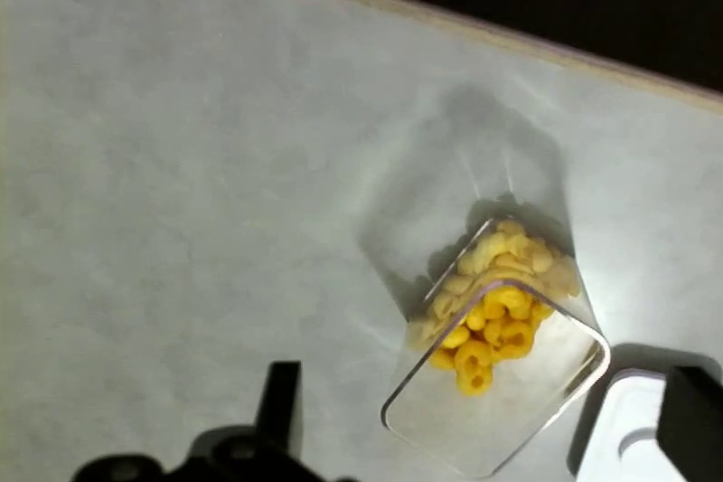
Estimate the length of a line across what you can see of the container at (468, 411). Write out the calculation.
Real span ≈ 20.9 cm
Edges: (433, 455), (568, 256)
Span in the image = √((568 - 433)² + (455 - 256)²) = 240 px
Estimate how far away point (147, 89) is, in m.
0.58
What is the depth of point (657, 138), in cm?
51.8
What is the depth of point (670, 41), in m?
1.18
